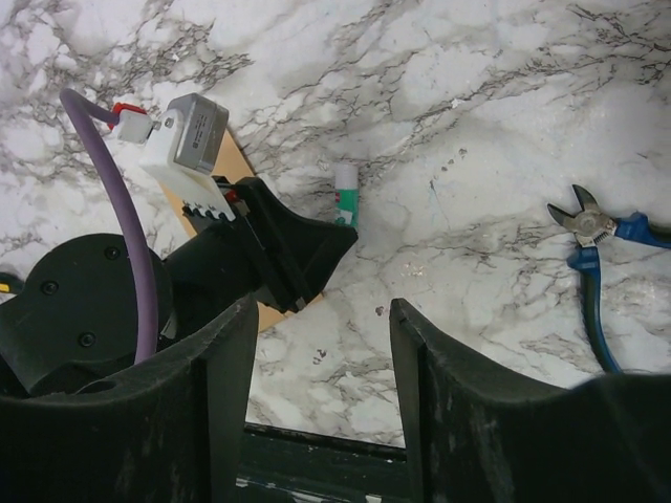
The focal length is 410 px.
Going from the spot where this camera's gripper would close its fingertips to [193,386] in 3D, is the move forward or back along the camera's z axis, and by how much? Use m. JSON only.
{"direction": "back", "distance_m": 0.064}

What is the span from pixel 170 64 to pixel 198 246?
0.834ft

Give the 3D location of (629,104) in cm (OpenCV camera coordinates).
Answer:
(19.9, -10.3, 27.7)

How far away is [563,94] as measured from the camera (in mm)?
291

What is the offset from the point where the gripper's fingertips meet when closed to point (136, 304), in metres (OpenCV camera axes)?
(-0.083, 0.002, 0.031)

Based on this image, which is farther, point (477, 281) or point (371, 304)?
point (371, 304)

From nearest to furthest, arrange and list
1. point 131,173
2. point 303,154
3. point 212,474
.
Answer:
point 212,474, point 303,154, point 131,173

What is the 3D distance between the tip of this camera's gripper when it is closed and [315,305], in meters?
0.258

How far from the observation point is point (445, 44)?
314mm

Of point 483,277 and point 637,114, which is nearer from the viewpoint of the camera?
point 637,114

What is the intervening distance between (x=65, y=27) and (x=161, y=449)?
1.826 feet

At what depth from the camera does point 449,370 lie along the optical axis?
0.269 ft

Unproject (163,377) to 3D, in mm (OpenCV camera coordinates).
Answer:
(-34, 24, 80)

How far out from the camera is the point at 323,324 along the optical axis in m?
0.405

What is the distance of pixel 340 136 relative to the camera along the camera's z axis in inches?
14.19

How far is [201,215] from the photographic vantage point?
281 mm

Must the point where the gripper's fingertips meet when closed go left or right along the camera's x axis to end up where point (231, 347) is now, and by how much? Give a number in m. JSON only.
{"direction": "left", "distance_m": 0.024}

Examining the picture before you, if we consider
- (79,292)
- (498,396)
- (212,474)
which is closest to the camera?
(498,396)

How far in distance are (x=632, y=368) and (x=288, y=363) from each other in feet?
0.994

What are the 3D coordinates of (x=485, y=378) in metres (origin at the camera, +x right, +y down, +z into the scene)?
(0.027, 0.023, 0.076)

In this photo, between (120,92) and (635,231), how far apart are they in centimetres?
49.9

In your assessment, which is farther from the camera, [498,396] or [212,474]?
[212,474]

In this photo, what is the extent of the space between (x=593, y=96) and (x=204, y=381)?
31.6 cm

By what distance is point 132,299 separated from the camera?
18.1cm

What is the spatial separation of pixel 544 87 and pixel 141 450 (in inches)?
12.98

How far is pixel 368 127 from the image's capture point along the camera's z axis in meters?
0.349

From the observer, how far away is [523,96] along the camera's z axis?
0.301m
